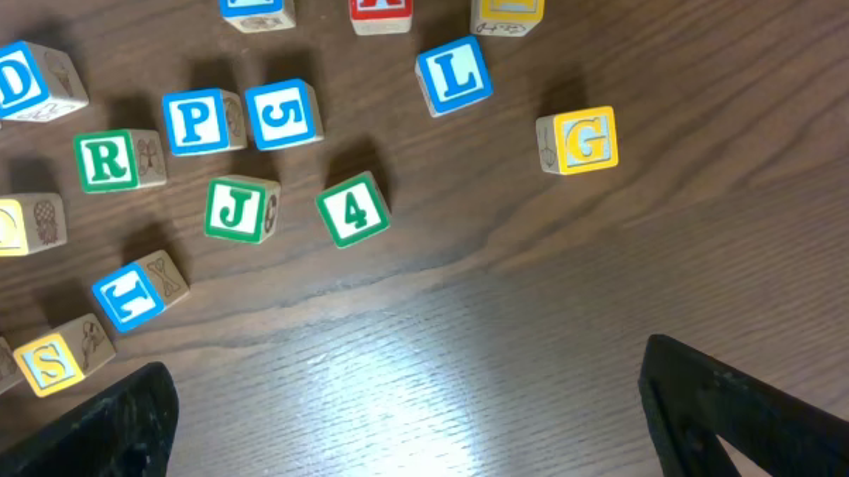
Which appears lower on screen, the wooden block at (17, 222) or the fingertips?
the fingertips

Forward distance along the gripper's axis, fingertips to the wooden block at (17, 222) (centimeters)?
approx. 14.0 centimeters

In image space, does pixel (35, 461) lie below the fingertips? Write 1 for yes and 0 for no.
1

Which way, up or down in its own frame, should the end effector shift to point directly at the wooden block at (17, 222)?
down

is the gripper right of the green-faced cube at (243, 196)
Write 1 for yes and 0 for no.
1

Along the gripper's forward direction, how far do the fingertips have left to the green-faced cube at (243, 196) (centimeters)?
approx. 14.4 centimeters

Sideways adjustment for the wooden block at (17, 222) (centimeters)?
left: 19.6 centimeters

